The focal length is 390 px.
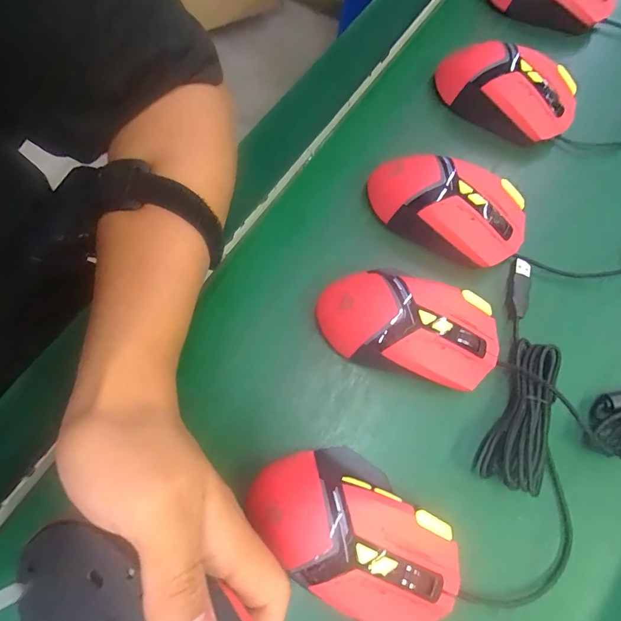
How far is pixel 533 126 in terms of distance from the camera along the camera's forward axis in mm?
330

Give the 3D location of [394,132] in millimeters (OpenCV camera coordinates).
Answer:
(91, -193, 422)

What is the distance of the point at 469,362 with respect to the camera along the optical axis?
0.827ft

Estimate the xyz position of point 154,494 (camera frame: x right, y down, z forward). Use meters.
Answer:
(-0.055, 0.065, 0.138)

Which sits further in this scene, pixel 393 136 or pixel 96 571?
pixel 393 136

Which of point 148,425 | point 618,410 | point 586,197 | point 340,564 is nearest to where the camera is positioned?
point 148,425

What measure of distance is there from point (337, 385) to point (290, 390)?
0.032 metres

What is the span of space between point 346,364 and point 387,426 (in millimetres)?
50

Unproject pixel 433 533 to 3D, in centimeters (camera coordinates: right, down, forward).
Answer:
(6.7, 12.2, 21.3)

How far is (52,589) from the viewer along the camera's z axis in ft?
0.550

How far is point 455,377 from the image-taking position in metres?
0.251

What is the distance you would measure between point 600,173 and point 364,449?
0.325m

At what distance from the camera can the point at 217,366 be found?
0.920 feet

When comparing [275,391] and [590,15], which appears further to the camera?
[590,15]

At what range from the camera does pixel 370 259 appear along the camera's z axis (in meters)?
0.302

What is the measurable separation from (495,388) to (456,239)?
10.8 centimetres

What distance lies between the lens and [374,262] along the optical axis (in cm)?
30.0

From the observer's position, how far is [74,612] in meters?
0.165

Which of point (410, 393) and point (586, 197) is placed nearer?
point (410, 393)

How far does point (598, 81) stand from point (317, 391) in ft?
1.592

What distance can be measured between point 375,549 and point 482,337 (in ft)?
0.473

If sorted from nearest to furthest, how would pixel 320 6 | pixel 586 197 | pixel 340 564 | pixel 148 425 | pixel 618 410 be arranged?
1. pixel 148 425
2. pixel 340 564
3. pixel 618 410
4. pixel 586 197
5. pixel 320 6

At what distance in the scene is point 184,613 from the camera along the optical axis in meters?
0.139
